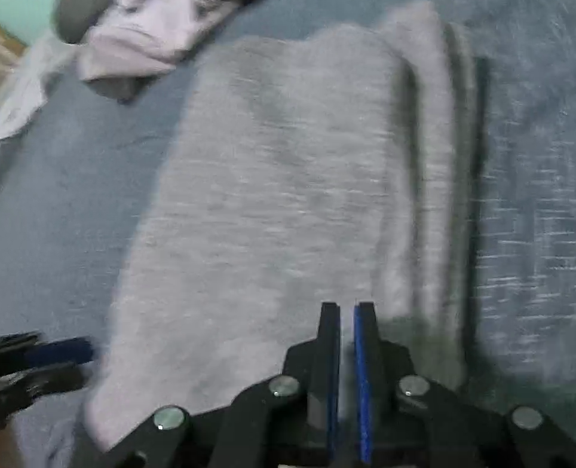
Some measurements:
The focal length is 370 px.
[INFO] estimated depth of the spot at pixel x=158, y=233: 25.0cm
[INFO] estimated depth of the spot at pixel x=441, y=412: 6.9cm
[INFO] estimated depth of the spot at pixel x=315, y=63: 22.2cm
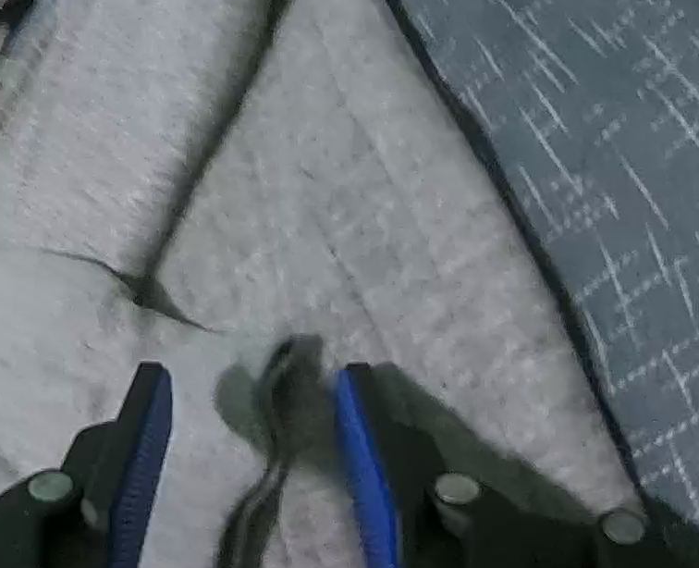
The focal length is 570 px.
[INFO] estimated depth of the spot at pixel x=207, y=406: 14.0cm
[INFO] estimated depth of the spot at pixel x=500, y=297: 10.5cm
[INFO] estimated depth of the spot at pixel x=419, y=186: 12.0cm
